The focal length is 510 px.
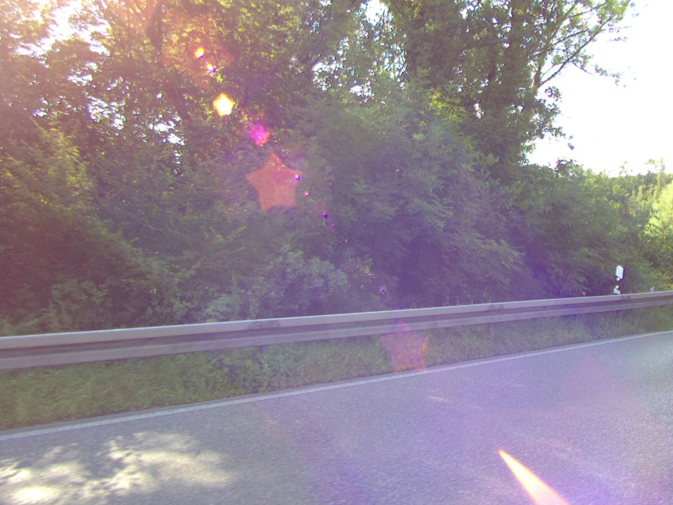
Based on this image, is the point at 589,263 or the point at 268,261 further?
the point at 589,263

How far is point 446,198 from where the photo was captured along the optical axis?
1108cm

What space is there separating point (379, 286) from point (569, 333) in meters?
4.29

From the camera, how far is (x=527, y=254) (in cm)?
1298

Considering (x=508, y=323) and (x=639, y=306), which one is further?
(x=639, y=306)

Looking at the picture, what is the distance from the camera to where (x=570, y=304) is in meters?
9.47

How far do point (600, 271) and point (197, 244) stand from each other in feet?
27.3

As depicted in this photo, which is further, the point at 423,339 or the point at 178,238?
the point at 178,238

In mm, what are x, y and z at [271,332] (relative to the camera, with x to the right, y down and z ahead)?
(-784, 925, 6241)

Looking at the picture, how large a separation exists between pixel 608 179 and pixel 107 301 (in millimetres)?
32703

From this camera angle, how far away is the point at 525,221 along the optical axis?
407 inches

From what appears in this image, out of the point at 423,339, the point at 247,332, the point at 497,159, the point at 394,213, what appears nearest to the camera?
the point at 247,332

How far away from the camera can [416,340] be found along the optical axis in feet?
25.1

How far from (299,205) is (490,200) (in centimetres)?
461

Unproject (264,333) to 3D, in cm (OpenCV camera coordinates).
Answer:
(-86, 94, 621)

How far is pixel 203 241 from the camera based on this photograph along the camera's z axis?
28.4ft

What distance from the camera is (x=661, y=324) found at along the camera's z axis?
34.9 feet

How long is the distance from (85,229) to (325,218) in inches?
167

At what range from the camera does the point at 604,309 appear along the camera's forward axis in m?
10.5

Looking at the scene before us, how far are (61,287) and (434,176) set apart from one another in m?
7.37

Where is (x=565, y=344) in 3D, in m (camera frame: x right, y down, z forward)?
(3.83, 1.48, 8.42)

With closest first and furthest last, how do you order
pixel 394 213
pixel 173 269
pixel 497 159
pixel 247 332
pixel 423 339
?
pixel 247 332 < pixel 423 339 < pixel 173 269 < pixel 394 213 < pixel 497 159

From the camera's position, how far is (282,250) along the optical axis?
9356 mm
